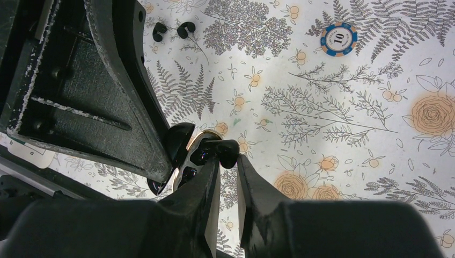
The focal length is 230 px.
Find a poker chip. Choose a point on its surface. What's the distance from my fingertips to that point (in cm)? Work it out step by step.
Where the fingertips would meet: pixel (228, 160), depth ≈ 14.9 cm
Poker chip: pixel (338, 37), depth ≈ 27.0 cm
Forward = object depth − fingertip depth = 27.0 − 14.9 = 12.1 cm
Right of the fingertips ≈ 12.9 cm
Down from the fingertips ≈ -12.8 cm
Straight-line distance = √(forward² + right² + down²) = √(12.1² + 12.9² + (-12.8)²) = 21.8 cm
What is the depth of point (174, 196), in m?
0.08
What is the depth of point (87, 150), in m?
0.13
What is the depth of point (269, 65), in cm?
29.6
